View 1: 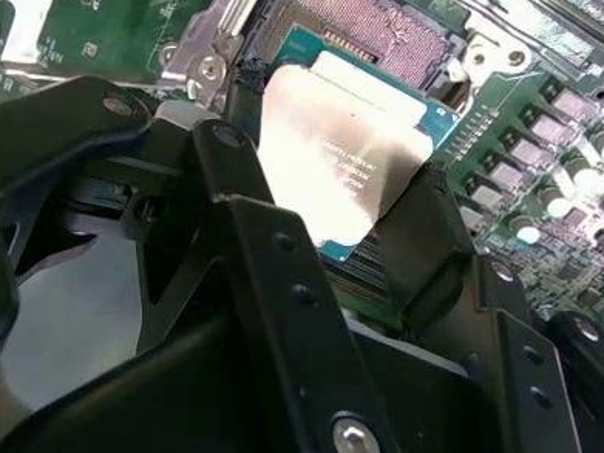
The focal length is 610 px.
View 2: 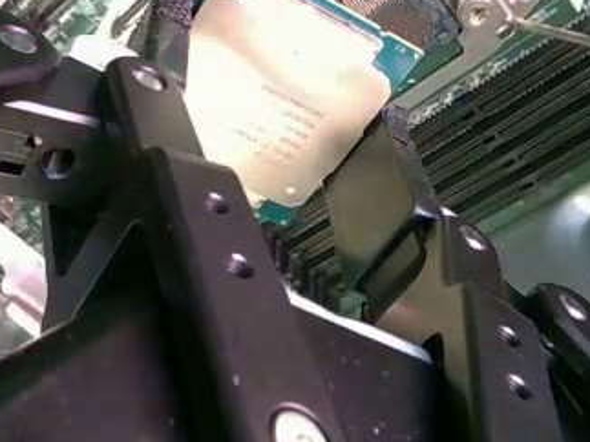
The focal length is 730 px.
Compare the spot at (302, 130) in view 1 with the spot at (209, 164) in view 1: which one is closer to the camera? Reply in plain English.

That's the spot at (209, 164) in view 1.

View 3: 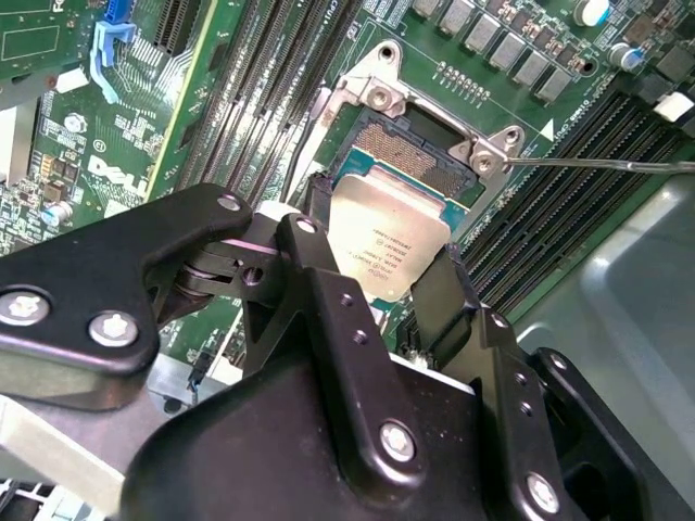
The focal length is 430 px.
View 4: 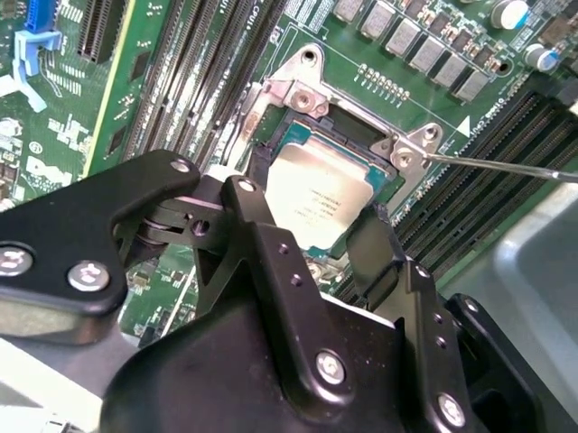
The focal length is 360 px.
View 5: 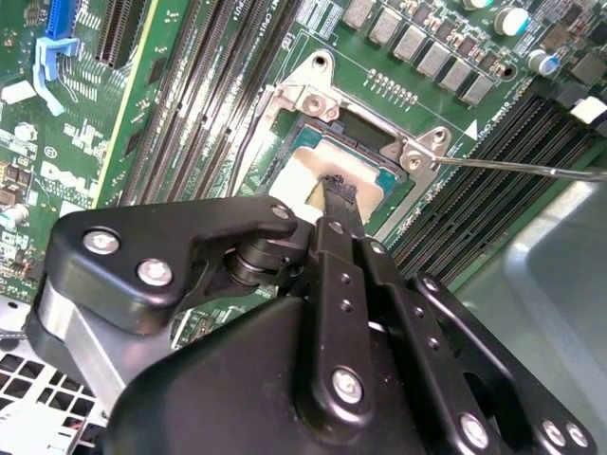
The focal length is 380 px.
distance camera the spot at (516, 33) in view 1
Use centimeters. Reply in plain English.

Approximately 18.4 centimeters.

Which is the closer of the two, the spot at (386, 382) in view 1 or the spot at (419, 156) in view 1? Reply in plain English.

That's the spot at (386, 382) in view 1.

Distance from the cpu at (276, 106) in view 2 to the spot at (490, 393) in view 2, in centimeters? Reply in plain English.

I get 7.7 centimeters.

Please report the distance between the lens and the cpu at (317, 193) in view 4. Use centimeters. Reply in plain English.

The cpu at (317, 193) in view 4 sits about 14.8 centimeters away.

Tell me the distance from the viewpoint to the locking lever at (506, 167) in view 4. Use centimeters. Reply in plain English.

It's 10.7 centimeters away.

